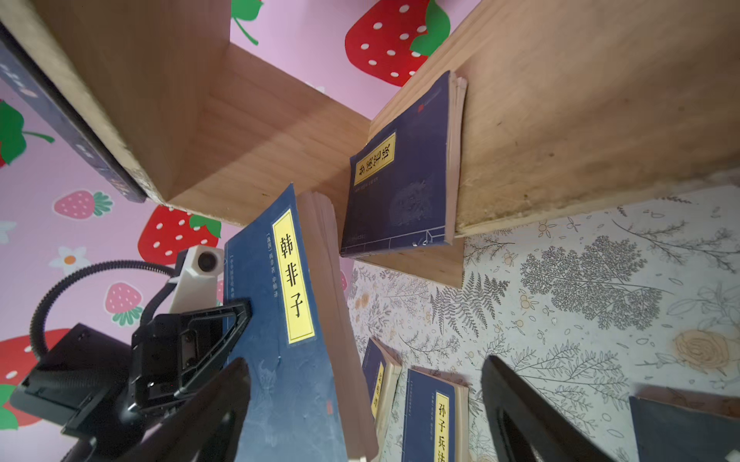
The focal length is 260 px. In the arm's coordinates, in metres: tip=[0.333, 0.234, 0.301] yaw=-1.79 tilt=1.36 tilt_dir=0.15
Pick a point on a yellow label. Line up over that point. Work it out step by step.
Yellow label: at (299, 321)
Where the gripper would land: (669, 419)
Gap right in the picture ≈ -0.080 m
Gap up in the picture ≈ 0.043 m
Picture right, in the arm's axes = (cos(yaw), sin(yaw)) = (cos(-1.79), sin(-1.79)) = (-0.217, -0.976)
Picture up, in the arm's axes = (-sin(yaw), cos(yaw)) = (0.976, -0.217)
Move = gap right · picture right + gap up · picture up = -0.080 · (-0.217, -0.976) + 0.043 · (0.976, -0.217) = (0.059, 0.069) m
Target = tip + move = (0.333, 0.234) + (0.059, 0.069) = (0.392, 0.303) m
Length of the move = √(0.059² + 0.069²) = 0.091 m
Lined up before moving (within 0.02 m)? 0.091 ≥ 0.02, so no
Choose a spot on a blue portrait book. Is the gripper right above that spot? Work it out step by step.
Blue portrait book: at (435, 419)
Where the gripper would land: (669, 419)
Gap right in the picture ≈ -0.264 m
Gap up in the picture ≈ 0.016 m
Picture right, in the arm's axes = (cos(yaw), sin(yaw)) = (cos(-1.79), sin(-1.79)) = (-0.217, -0.976)
Picture up, in the arm's axes = (-sin(yaw), cos(yaw)) = (0.976, -0.217)
Move = gap right · picture right + gap up · picture up = -0.264 · (-0.217, -0.976) + 0.016 · (0.976, -0.217) = (0.073, 0.254) m
Target = tip + move = (0.333, 0.234) + (0.073, 0.254) = (0.406, 0.488) m
Length of the move = √(0.073² + 0.254²) = 0.264 m
Lined up (within 0.02 m)? 0.264 ≥ 0.02, so no
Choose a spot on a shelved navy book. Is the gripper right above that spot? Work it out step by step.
Shelved navy book: at (404, 181)
Where the gripper would land: (669, 419)
Gap right in the picture ≈ -0.031 m
Gap up in the picture ≈ 0.162 m
Picture right, in the arm's axes = (cos(yaw), sin(yaw)) = (cos(-1.79), sin(-1.79)) = (-0.217, -0.976)
Picture up, in the arm's axes = (-sin(yaw), cos(yaw)) = (0.976, -0.217)
Move = gap right · picture right + gap up · picture up = -0.031 · (-0.217, -0.976) + 0.162 · (0.976, -0.217) = (0.165, -0.005) m
Target = tip + move = (0.333, 0.234) + (0.165, -0.005) = (0.498, 0.229) m
Length of the move = √(0.165² + (-0.005)²) = 0.165 m
Lined up (within 0.02 m)? 0.165 ≥ 0.02, so no
